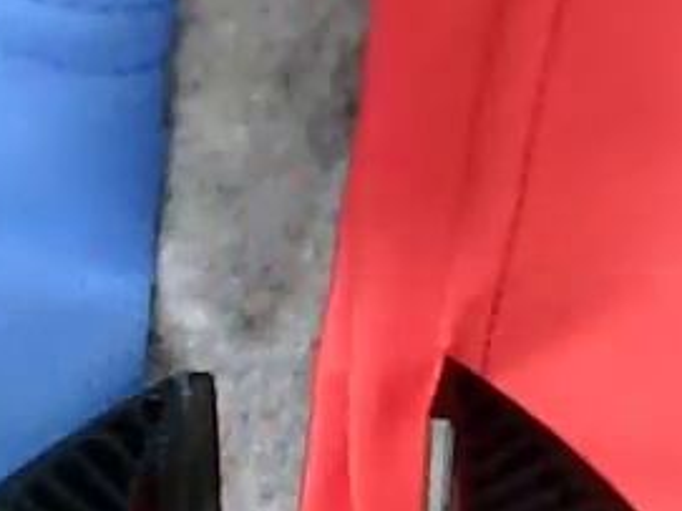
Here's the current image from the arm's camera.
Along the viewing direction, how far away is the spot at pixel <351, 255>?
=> About 13.2 cm.
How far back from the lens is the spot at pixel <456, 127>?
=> About 12.5 cm.
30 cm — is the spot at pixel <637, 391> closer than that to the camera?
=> Yes.
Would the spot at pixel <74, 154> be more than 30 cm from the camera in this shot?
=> No.
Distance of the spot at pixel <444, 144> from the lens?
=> About 12.6 cm.
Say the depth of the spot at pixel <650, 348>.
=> About 14.9 cm.
